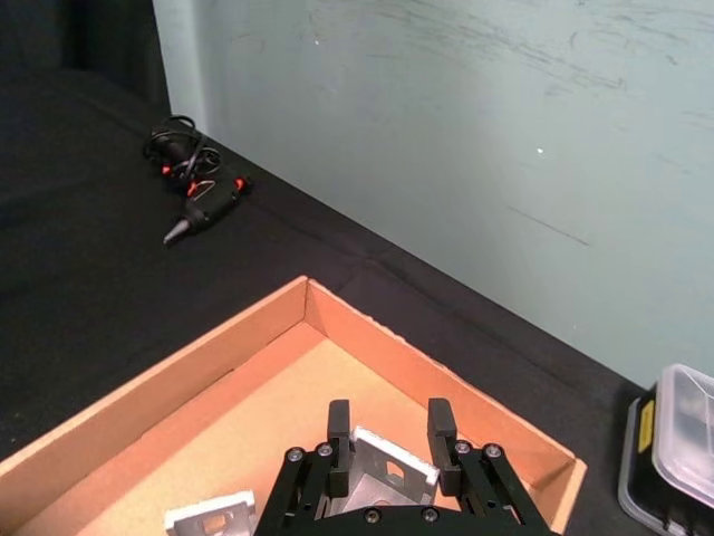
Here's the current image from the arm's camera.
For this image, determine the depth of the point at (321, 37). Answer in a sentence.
From where the picture was taken, the point at (321, 37) is about 708 mm away.
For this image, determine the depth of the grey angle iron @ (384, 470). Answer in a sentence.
From where the picture was taken, the grey angle iron @ (384, 470) is about 152 mm away.
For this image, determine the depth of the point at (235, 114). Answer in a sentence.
From where the picture was taken, the point at (235, 114) is about 940 mm away.
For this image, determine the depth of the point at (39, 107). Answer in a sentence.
From where the picture was taken, the point at (39, 107) is about 524 mm away.
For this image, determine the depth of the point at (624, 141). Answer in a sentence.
From where the picture was taken, the point at (624, 141) is about 498 mm away.
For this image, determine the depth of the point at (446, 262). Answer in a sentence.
From where the picture was taken, the point at (446, 262) is about 741 mm away.
